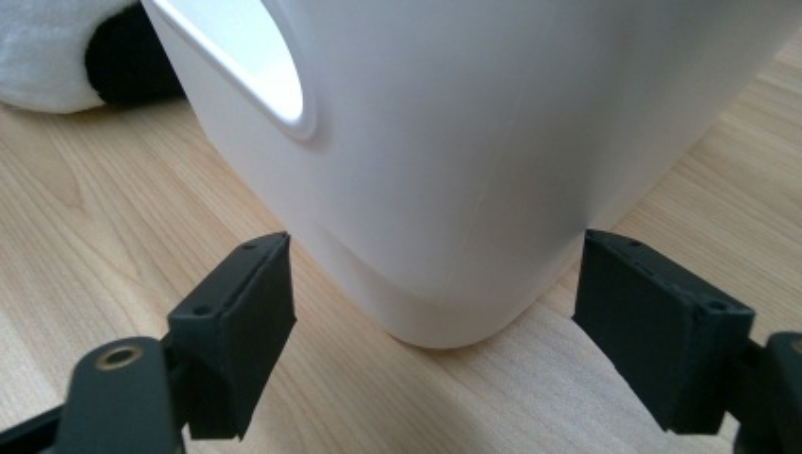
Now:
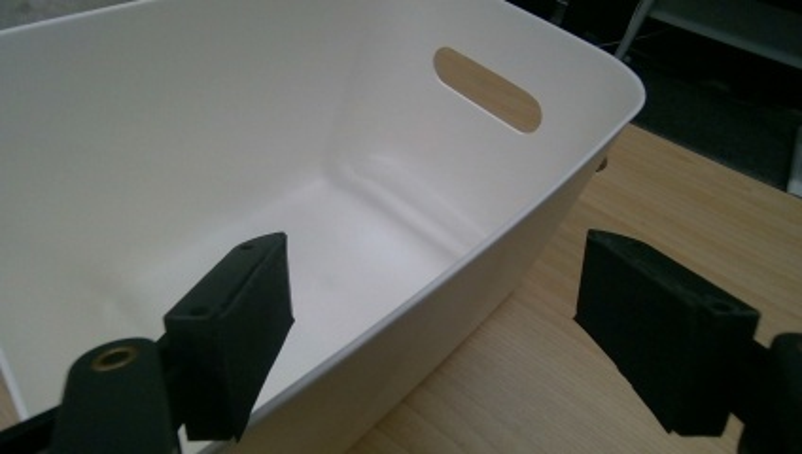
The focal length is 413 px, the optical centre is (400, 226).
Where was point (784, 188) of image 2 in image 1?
out of view
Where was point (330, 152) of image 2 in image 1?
out of view
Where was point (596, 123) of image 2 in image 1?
out of view
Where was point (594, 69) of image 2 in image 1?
out of view
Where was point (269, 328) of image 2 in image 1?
on the gripper
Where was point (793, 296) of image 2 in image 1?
out of view
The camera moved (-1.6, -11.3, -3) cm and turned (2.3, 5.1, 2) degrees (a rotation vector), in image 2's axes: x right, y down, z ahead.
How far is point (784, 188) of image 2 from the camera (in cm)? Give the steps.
Match in image 1: out of view, so can't triangulate
Depth by eye ≈ 138.9 cm
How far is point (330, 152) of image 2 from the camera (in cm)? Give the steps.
Match in image 1: out of view, so can't triangulate
Depth by eye ≈ 31.9 cm
